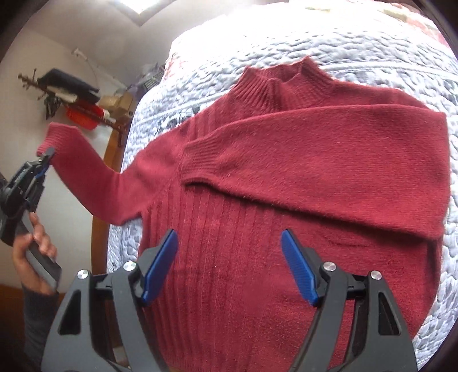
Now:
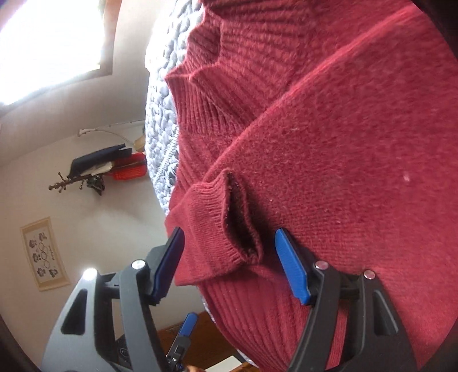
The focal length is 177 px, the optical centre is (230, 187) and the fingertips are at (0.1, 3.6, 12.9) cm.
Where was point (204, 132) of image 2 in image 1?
[248, 104]
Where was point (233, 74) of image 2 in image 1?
[288, 92]
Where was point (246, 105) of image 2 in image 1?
[286, 104]
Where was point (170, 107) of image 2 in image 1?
[223, 81]
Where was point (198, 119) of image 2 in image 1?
[249, 96]
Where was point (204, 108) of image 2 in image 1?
[258, 93]
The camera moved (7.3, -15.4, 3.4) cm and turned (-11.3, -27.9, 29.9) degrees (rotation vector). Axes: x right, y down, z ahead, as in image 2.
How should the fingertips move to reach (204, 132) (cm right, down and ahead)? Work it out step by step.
Same point in image 1: (248, 104)
Lens distortion: too large to triangulate
Depth ≈ 17.2 cm
Right of the camera ≈ -2.6 cm
Down from the camera ≈ -5.6 cm
From the fingertips = (right, down, depth) − fingertips = (-2.6, -5.6, 17.2) − (0.1, 3.6, 12.9) = (-2.7, -9.2, 4.3) cm
Between the fingers? no
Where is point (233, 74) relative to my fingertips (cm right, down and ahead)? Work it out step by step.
Same point in image 1: (288, 92)
Lens distortion: too large to triangulate
Depth ≈ 11.3 cm
Right of the camera ≈ 0.2 cm
Down from the camera ≈ -8.5 cm
From the fingertips = (right, down, depth) − fingertips = (0.2, -8.5, 11.3) − (0.1, 3.6, 12.9) = (0.1, -12.1, -1.6) cm
Between the fingers? no
